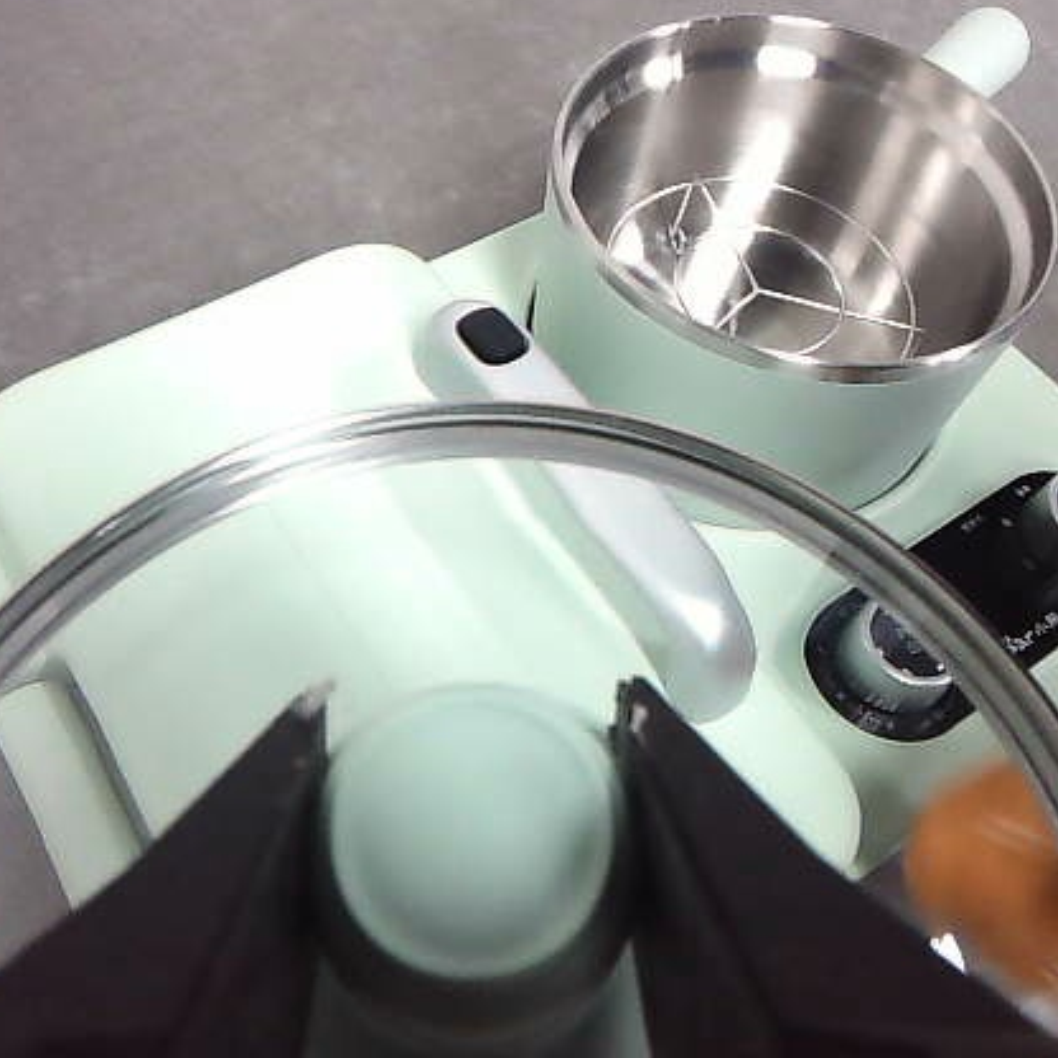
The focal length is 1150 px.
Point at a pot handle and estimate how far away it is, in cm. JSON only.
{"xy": [980, 47], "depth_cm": 43.8}
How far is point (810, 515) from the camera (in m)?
0.159
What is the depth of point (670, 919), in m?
0.104
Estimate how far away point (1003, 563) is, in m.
0.382
